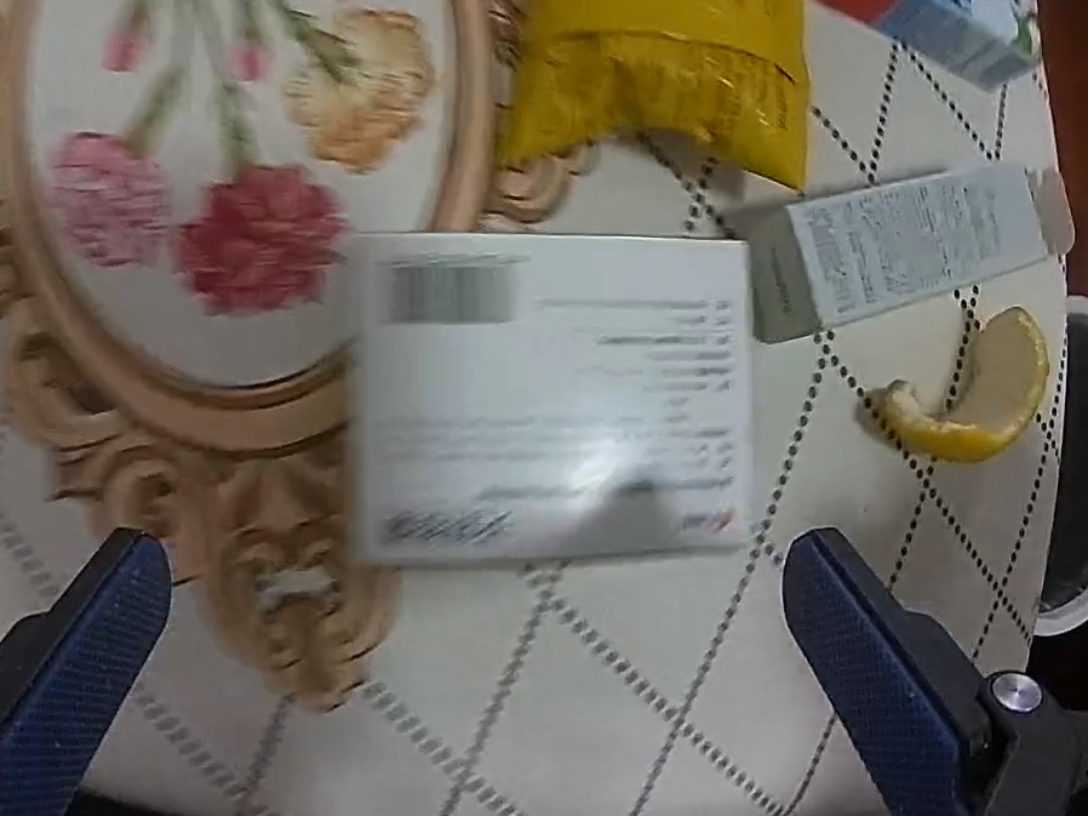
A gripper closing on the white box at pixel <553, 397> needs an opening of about 8 cm.
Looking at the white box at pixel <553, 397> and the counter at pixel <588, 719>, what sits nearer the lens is the white box.
